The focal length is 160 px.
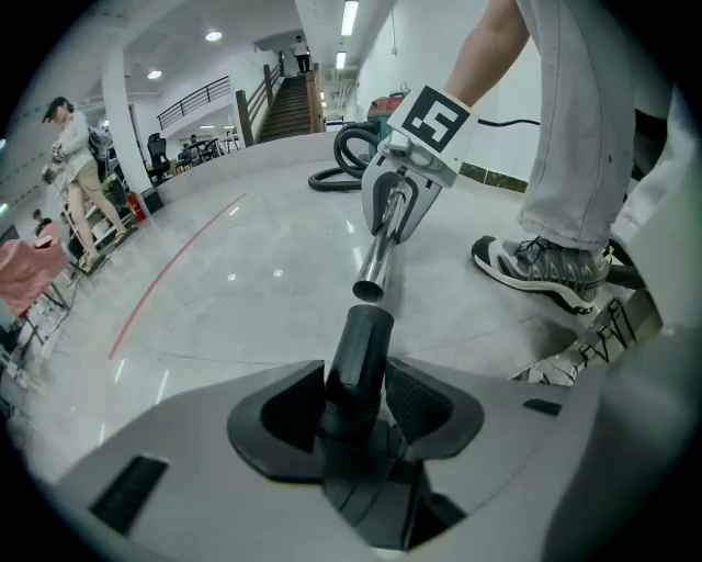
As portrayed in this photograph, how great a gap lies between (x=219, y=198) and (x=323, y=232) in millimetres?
955

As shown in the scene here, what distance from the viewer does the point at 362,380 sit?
9.1cm

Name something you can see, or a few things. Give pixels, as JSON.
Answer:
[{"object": "black hose", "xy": [342, 153]}]

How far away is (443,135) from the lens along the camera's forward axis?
12.5 centimetres

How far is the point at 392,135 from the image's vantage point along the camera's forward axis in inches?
5.87

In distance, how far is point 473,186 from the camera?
0.73m

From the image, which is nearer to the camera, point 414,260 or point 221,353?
point 221,353

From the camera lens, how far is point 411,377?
0.07 metres

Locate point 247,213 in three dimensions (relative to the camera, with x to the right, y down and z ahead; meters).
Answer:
(-0.381, -0.236, 0.515)

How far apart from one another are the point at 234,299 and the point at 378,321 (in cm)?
24.6

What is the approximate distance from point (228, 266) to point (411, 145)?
38.0cm

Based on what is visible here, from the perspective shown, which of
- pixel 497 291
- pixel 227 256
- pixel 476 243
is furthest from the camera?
pixel 227 256

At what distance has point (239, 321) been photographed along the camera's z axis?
20.6 cm

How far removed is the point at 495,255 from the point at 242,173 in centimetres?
226.1

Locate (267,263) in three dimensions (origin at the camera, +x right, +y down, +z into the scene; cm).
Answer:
(-16.5, -2.9, 29.6)

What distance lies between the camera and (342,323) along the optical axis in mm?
204

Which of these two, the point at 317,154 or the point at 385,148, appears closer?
the point at 385,148

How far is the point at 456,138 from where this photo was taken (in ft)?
0.40
